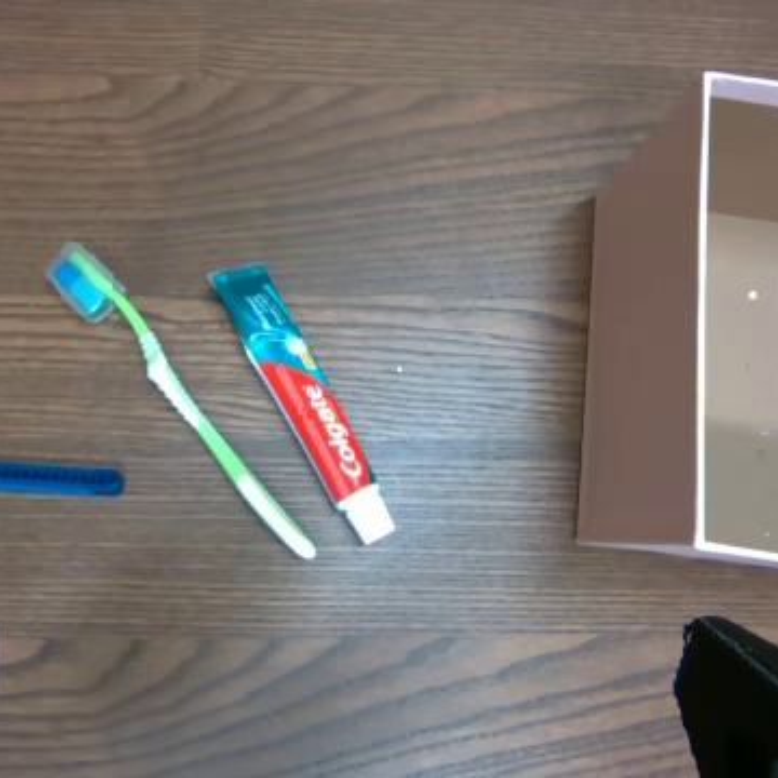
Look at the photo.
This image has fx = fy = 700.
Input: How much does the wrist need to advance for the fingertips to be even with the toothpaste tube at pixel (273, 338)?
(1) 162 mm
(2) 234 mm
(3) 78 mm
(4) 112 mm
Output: (2)
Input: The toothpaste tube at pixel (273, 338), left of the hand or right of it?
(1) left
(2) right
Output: (1)
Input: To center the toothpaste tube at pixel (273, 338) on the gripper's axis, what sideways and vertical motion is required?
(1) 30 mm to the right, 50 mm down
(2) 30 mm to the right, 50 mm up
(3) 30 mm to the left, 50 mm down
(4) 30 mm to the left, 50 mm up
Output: (3)
